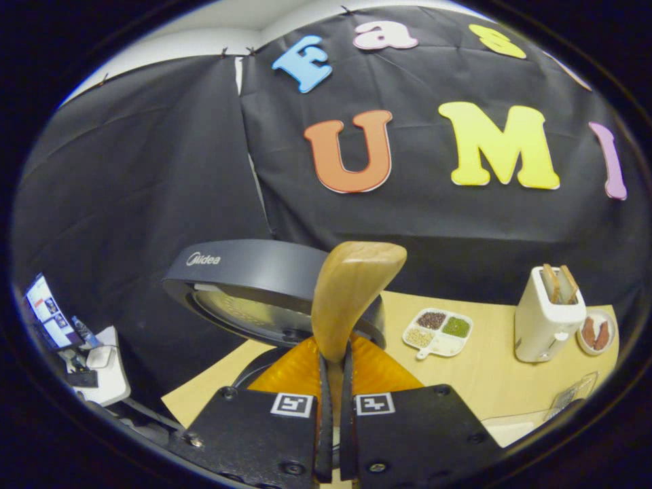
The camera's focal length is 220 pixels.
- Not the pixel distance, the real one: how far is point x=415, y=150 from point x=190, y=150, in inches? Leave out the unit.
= 34.9
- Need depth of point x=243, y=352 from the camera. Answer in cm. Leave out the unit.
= 46.1
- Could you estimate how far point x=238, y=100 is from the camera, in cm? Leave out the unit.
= 64.1
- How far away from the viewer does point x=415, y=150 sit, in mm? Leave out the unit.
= 554
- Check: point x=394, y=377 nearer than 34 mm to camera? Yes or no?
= no
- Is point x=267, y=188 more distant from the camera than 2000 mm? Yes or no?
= no
